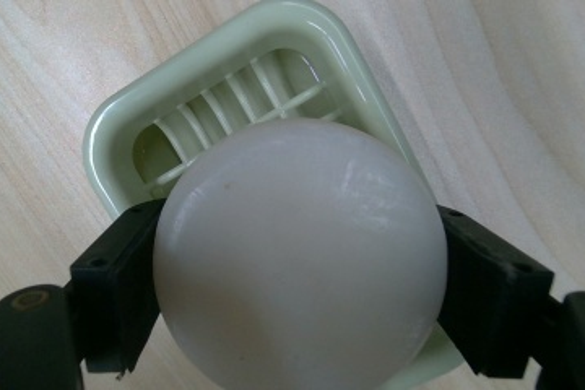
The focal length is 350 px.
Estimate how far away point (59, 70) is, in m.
0.13
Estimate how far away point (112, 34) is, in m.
0.12
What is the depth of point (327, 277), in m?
0.07
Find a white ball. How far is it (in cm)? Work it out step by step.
Location: (301, 242)
Opposite edges: (155, 255), (446, 255)
Size in the image = 446 - 155 = 291 px
True size ≈ 6.3 cm
Distance from the camera = focal length * true size / size in the image = 350 * 6.3 / 291 = 7.6 cm
